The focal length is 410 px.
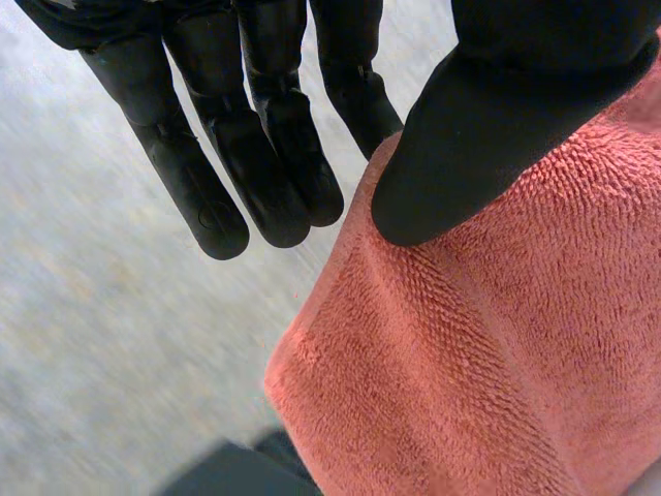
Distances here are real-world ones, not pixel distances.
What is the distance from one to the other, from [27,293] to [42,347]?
81mm

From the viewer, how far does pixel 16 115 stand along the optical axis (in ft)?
1.97

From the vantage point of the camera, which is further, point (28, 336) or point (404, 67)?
point (404, 67)

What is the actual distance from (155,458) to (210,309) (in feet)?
0.78

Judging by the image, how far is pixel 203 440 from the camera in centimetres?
63.7

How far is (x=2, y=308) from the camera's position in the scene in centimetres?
57.0

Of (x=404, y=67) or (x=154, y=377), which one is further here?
(x=404, y=67)

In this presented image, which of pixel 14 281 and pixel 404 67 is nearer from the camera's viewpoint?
pixel 14 281

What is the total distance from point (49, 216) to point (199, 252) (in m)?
0.22

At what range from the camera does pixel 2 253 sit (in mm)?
577

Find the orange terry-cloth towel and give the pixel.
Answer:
[484,342]

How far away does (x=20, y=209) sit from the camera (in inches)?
23.19

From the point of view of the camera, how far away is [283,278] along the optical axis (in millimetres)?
705

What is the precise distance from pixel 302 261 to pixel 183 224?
8.19 inches

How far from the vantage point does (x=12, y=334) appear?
57.0 cm

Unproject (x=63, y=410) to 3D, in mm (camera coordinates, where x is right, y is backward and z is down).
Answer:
(-387, -581, 230)

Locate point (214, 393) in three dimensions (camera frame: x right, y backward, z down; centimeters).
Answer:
(-18.8, -64.9, 22.7)

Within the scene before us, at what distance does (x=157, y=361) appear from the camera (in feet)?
2.06
